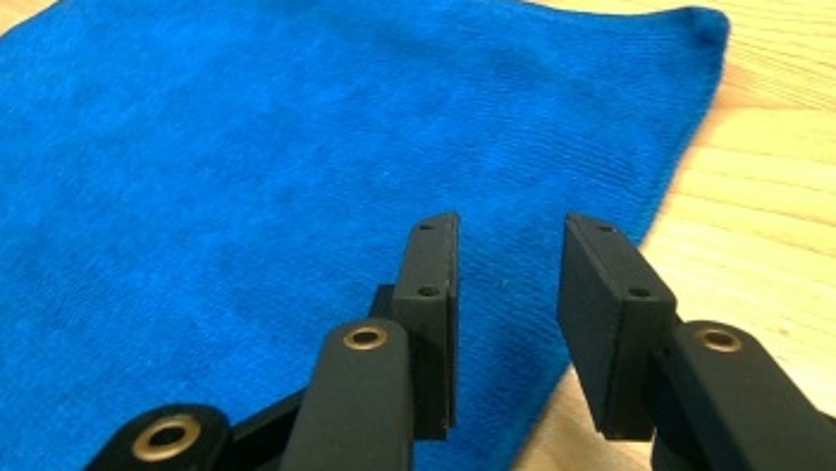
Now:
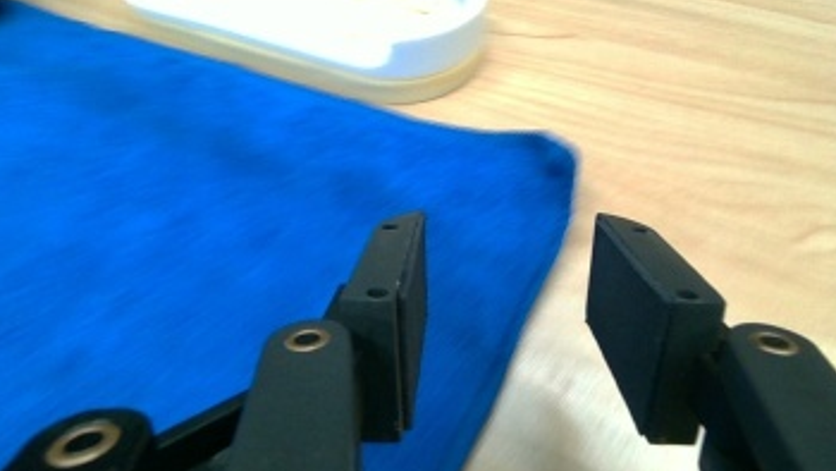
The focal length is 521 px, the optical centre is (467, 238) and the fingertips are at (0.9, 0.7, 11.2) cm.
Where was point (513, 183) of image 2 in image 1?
[659, 58]
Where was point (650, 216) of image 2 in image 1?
[793, 85]
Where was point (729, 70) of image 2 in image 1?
out of view
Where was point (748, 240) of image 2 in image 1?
out of view
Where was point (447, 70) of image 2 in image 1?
out of view
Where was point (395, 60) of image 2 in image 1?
out of view
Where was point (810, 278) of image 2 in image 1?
out of view
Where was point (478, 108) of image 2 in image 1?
[617, 0]
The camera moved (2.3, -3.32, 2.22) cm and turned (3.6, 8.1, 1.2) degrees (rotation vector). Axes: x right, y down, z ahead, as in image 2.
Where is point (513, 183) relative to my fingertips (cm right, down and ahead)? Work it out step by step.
Same point in image 1: (659, 58)
Lens distortion: small
With the camera's turn undone = (659, 58) rotated by (-3.6, -8.1, -1.2) degrees = (573, 97)
Parallax in y = 97 - 183 = -86 px
Pixels from centre = 97 - 238 = -141 px
Depth = (focal length · move down - pixels from centre · move ahead) / parallax = (521 · (-3.32) - (-141) · 2.22) / (-86) = (-1729.72 - (-313.02)) / (-86) = -1416.7 / (-86) = 16.5 cm
Right of the camera = (x - centre x) · depth / focal length = (513 - 467) · 16.5 / 521 = 1.5 cm
Down from the camera = (y - centre y) · depth / focal length = (183 - 238) · 16.5 / 521 = -1.7 cm
Offset = (right, down, depth) - fingertips = (1.5, -1.7, 16.5) - (0.9, 0.7, 11.2) = (0.6, -2.4, 5.3) cm
Between the fingers? no
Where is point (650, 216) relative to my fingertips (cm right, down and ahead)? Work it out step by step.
Same point in image 1: (793, 85)
Lens distortion: small
With the camera's turn undone = (793, 85) rotated by (-3.6, -8.1, -1.2) degrees = (692, 124)
Parallax in y = 124 - 216 = -92 px
Pixels from centre = 124 - 238 = -114 px
Depth = (focal length · move down - pixels from centre · move ahead) / parallax = (521 · (-3.32) - (-114) · 2.22) / (-92) = (-1729.72 - (-253.08)) / (-92) = -1476.64 / (-92) = 16.1 cm
Right of the camera = (x - centre x) · depth / focal length = (650 - 467) · 16.1 / 521 = 5.7 cm
Down from the camera = (y - centre y) · depth / focal length = (216 - 238) · 16.1 / 521 = -0.7 cm
Offset = (right, down, depth) - fingertips = (5.7, -0.7, 16.1) - (0.9, 0.7, 11.2) = (4.8, -1.4, 4.9) cm
Between the fingers? no
